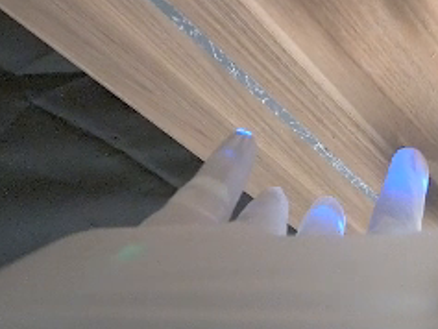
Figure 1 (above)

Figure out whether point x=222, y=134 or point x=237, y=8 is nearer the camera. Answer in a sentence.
Point x=237, y=8 is nearer.
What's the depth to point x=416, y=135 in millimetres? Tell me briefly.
291 millimetres, roughly.
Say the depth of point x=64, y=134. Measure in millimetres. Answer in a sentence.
I'd estimate 568 millimetres.
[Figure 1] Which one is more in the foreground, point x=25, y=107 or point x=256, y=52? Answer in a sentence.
Point x=256, y=52 is closer to the camera.
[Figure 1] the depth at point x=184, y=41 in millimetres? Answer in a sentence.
The camera is 375 millimetres from point x=184, y=41.
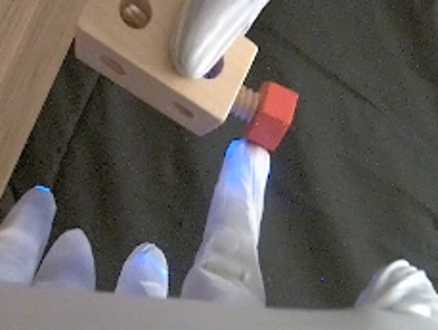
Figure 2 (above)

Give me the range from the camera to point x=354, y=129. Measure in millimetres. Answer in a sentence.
The depth is 687 millimetres.
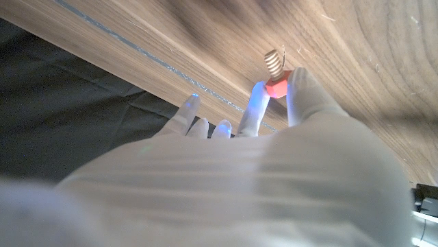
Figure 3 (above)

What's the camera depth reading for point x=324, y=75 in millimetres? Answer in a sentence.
Its depth is about 202 millimetres.
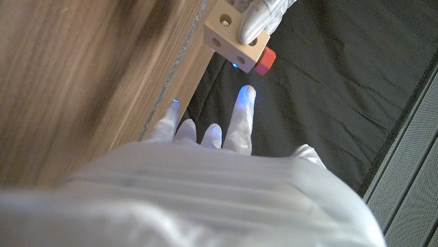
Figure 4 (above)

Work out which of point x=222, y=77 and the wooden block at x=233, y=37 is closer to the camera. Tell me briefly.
Should be the wooden block at x=233, y=37.
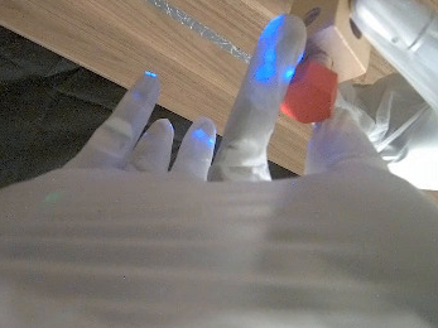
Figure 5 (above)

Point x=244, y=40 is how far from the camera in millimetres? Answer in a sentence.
Point x=244, y=40 sits about 381 millimetres away.
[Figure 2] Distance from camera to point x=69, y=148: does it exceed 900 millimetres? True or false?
False
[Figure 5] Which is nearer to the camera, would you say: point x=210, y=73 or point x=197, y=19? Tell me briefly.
point x=197, y=19
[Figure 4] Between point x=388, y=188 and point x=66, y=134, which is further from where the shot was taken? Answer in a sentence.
Point x=388, y=188 is the farther one.
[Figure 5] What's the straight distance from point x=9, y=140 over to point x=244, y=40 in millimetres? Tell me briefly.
417 millimetres
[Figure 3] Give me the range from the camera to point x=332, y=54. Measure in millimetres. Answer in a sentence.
It's about 172 millimetres away.
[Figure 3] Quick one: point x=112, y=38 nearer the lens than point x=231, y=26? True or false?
False
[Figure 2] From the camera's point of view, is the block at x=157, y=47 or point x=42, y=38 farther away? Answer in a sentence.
I think point x=42, y=38.
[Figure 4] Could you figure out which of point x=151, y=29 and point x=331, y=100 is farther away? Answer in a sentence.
Point x=331, y=100 lies farther out.
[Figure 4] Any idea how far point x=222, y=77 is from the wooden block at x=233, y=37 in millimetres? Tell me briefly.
Somewhere around 479 millimetres.
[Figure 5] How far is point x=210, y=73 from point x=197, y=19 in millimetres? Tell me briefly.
~110 millimetres
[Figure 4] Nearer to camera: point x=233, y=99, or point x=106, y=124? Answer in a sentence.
That would be point x=106, y=124.
